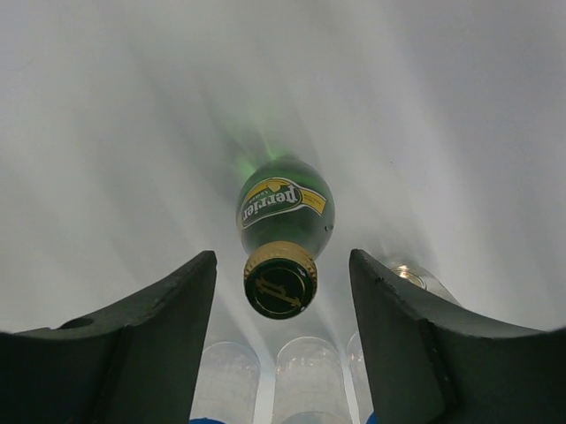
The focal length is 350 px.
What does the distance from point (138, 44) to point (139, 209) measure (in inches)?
5.46

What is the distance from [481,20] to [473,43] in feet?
0.055

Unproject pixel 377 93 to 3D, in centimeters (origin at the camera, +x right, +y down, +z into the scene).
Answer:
(7.5, -10.0, 28.2)

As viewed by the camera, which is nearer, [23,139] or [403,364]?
[403,364]

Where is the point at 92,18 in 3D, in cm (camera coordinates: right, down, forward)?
(-15.5, -15.7, 27.3)

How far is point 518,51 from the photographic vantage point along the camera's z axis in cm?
27.1

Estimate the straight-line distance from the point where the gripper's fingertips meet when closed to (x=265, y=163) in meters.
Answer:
0.162

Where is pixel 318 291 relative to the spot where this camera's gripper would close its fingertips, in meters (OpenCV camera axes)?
(0.033, 0.056, 0.179)

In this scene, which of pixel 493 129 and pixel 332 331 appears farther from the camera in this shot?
pixel 332 331

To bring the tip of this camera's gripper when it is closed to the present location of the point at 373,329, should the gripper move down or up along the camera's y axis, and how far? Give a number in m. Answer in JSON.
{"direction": "down", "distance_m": 0.018}

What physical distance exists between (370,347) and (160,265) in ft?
0.846

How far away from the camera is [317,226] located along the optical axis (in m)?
0.182

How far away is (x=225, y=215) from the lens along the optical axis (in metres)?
0.312

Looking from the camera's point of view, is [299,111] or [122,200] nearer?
[299,111]

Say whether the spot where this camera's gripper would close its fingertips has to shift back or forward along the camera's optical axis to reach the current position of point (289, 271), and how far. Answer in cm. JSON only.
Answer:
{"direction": "back", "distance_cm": 2.5}

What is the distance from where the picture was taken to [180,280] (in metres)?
0.107

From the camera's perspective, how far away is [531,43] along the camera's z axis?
0.269 m

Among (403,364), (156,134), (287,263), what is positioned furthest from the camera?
(156,134)

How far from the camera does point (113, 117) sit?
292 millimetres

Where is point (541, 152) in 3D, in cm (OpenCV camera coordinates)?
(21.7, -5.3, 29.0)

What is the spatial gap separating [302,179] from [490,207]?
19.6 centimetres

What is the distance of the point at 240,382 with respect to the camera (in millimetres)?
305

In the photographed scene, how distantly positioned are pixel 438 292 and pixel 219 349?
208 mm

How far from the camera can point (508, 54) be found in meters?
0.271

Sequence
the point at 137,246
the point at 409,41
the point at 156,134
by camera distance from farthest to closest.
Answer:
the point at 137,246 → the point at 156,134 → the point at 409,41

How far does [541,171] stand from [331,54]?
0.206 metres

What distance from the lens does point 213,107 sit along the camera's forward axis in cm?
28.8
